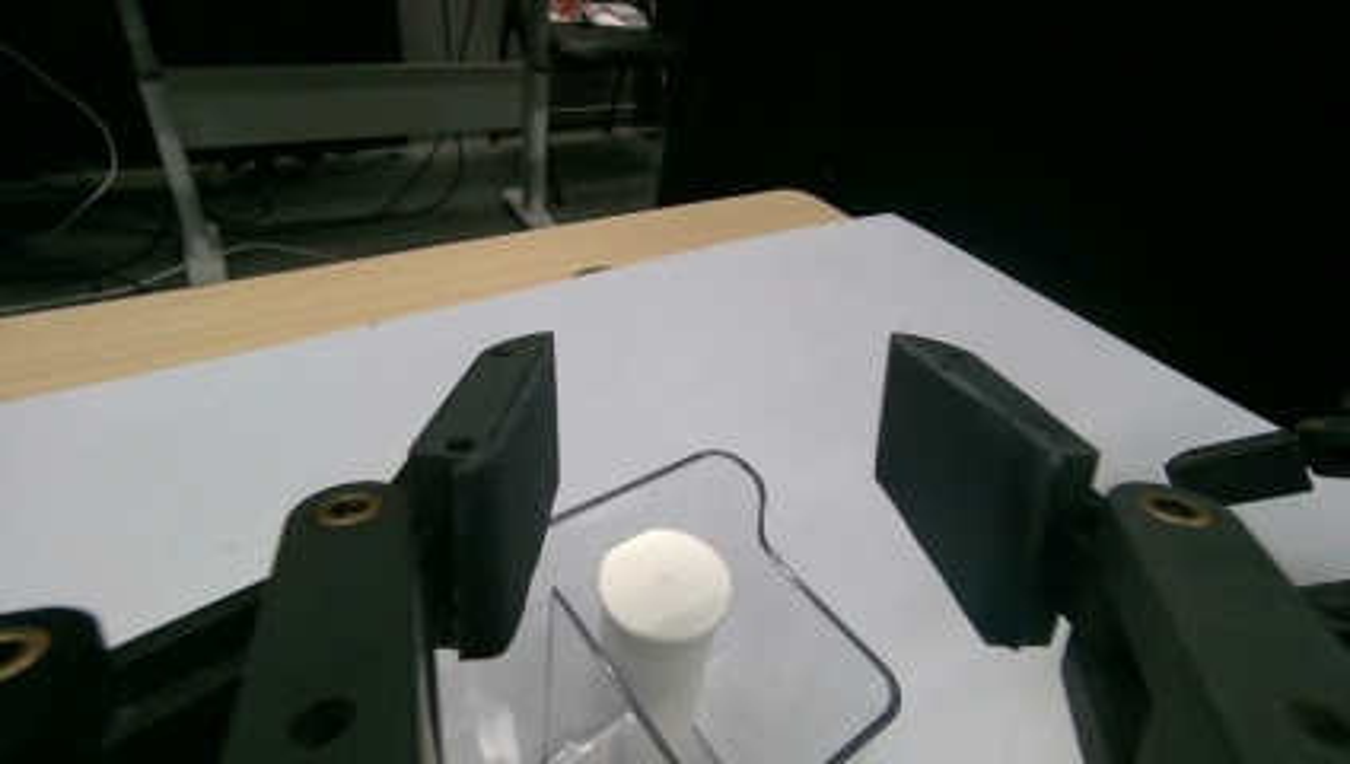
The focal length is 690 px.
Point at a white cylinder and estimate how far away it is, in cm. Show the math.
Location: (663, 571)
Edges: (602, 625), (707, 651)
Span in pixels = √((707 - 602)² + (651 - 625)²) = 108 px
True span ≈ 2.1 cm
Distance from the camera = focal length × true span / span in pixels = 690 × 2.1 / 108 = 13.4 cm
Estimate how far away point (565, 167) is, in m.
2.156
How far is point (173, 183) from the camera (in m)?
1.332
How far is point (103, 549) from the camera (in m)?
0.225
